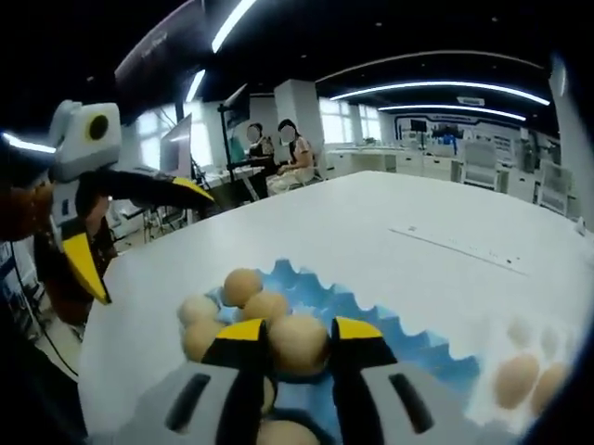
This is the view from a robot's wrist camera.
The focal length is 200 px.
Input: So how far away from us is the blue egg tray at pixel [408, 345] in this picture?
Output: 110 mm.
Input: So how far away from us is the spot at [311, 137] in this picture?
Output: 4035 mm.
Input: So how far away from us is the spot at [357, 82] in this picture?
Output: 3685 mm.
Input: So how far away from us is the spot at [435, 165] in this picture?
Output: 1822 mm.
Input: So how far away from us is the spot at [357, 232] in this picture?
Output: 341 mm.
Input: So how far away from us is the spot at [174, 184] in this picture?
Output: 153 mm.
